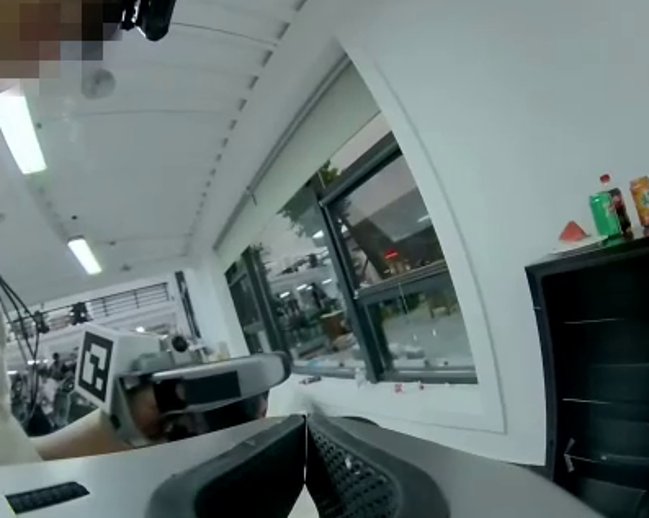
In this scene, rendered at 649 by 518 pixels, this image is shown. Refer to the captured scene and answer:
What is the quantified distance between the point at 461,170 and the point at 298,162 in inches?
53.41

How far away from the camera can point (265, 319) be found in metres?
2.848

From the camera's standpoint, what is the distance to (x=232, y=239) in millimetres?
3114

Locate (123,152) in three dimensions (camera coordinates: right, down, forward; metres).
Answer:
(-1.690, -0.981, 1.717)

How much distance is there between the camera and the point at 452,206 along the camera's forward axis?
98.5 cm

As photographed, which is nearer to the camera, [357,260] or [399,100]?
[399,100]

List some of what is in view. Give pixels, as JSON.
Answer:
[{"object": "fridge", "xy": [613, 373]}]

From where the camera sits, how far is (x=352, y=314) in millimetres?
1803

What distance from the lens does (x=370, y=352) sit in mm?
1732

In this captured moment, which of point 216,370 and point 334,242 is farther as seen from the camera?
point 334,242

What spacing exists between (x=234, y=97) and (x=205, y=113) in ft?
0.908

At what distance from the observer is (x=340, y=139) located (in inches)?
64.49

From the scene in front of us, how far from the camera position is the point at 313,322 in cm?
227.4

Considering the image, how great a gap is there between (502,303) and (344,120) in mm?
1424

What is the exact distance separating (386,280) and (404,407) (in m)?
0.794

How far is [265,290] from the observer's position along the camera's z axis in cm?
280.7

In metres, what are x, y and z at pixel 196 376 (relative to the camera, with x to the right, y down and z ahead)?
(-0.089, 0.081, 0.147)

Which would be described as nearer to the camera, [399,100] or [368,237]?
[399,100]
